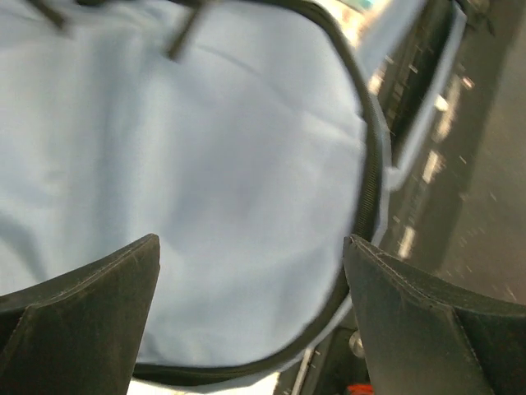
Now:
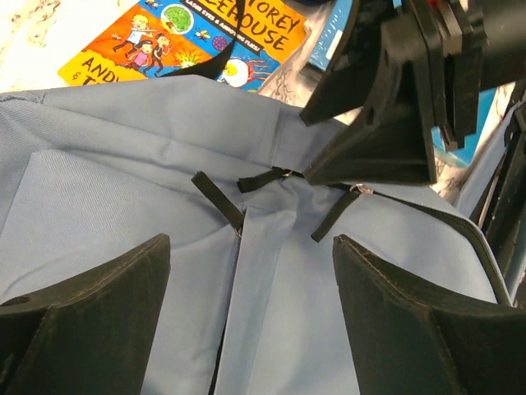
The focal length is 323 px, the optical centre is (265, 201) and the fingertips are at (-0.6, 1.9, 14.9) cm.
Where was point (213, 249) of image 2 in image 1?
[46, 61]
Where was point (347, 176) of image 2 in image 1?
out of view
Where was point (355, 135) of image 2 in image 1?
out of view
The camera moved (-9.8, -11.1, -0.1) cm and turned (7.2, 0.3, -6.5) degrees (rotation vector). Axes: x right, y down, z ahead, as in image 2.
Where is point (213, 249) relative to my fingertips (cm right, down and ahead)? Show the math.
Same point in image 1: (46, 61)
Lens distortion: small
Without the rotation = (46, 61) rotated by (-7.2, -0.3, 6.5) degrees = (69, 84)
Parallax in y = 84 - 249 = -165 px
Pixels from centre = 84 - 201 = -117 px
Depth = (focal length * move down - pixels from centre * move ahead) / parallax = (323 * (-11.1) - (-117) * (-0.1)) / (-165) = (-3585.3 - 11.7) / (-165) = -3597 / (-165) = 21.8 cm
Right of the camera = (x - centre x) * depth / focal length = (213 - 265) * 21.8 / 323 = -3.5 cm
Down from the camera = (y - centre y) * depth / focal length = (249 - 201) * 21.8 / 323 = 3.2 cm
Offset = (right, down, depth) - fingertips = (-3.5, 3.2, 21.8) - (-0.6, 1.9, 14.9) = (-2.9, 1.3, 6.9) cm
Would the fingertips close on that exact spot? no
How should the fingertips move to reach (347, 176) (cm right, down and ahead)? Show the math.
Same point in image 1: out of view, so can't triangulate
Estimated depth: about 20.8 cm
Right of the camera = (x - centre x) * depth / focal length = (347 - 265) * 20.8 / 323 = 5.3 cm
Down from the camera = (y - centre y) * depth / focal length = (176 - 201) * 20.8 / 323 = -1.6 cm
Offset = (right, down, depth) - fingertips = (5.3, -1.6, 20.8) - (-0.6, 1.9, 14.9) = (5.9, -3.5, 5.9) cm
Would the fingertips close on that exact spot? no
